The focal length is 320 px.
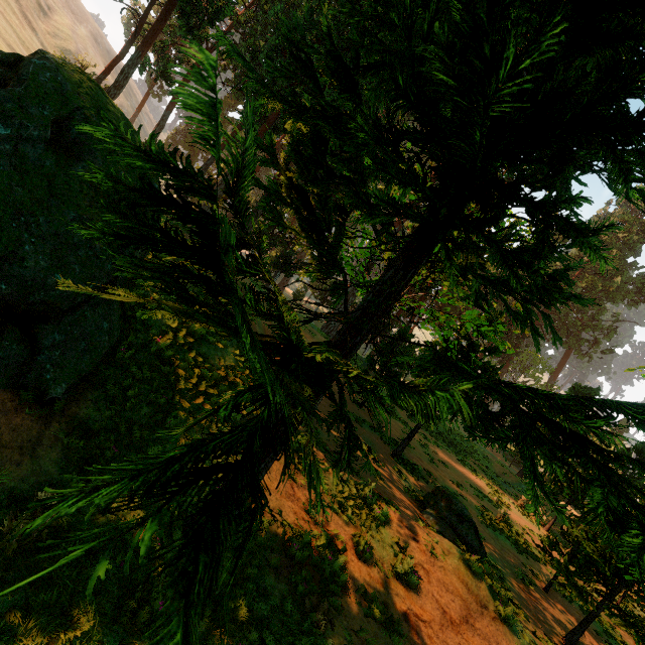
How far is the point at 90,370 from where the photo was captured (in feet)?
18.0

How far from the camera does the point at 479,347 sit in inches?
588

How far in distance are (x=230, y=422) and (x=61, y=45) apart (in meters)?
99.8

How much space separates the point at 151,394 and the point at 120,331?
146 centimetres

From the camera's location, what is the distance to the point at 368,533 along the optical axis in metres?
7.50

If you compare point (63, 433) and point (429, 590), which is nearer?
point (63, 433)

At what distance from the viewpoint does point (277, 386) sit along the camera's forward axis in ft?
4.72

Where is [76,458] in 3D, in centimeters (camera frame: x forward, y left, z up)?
(477, 364, -200)

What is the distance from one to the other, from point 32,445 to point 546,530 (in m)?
29.0

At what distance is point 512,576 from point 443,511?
3.84 metres

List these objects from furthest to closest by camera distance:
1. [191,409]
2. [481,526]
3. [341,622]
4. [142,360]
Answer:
[481,526]
[191,409]
[142,360]
[341,622]

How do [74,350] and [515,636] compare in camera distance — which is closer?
[74,350]

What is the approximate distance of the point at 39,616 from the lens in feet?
11.1

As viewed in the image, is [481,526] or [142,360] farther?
[481,526]

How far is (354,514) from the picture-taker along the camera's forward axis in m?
8.41

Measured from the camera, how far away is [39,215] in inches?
179

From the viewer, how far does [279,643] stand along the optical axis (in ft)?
15.0

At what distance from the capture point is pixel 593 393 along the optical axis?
30.7 metres

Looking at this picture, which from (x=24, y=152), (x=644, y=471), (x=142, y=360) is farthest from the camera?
(x=142, y=360)

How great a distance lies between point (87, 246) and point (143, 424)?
10.7 feet

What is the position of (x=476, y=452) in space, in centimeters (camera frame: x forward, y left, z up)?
(3162, -1507, -1270)

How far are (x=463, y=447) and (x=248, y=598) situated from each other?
3137 centimetres

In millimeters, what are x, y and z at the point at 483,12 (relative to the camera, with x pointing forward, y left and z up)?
(2041, -1017, 1961)
